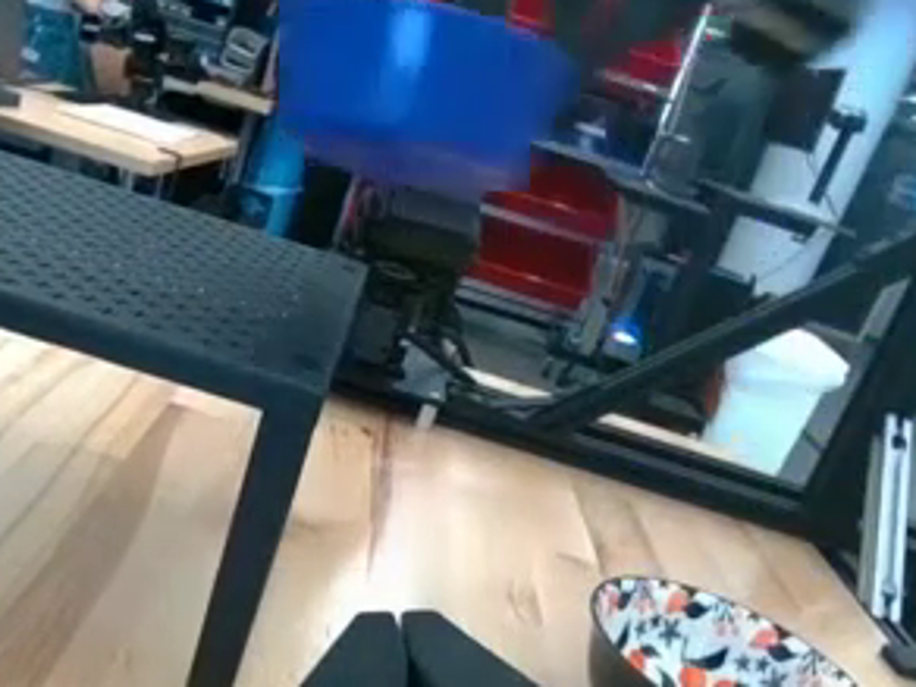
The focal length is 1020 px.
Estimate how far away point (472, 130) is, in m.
0.385
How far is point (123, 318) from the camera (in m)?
0.314
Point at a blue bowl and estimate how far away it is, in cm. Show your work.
Pixel: (425, 89)
Edges: (402, 183), (435, 4)
Size in the image = √((435 - 402)² + (183 - 4)²) = 182 px
Real size ≈ 6.5 cm
Depth = focal length × real size / size in the image = 1020 × 6.5 / 182 = 36.4 cm
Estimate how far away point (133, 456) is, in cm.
55.0
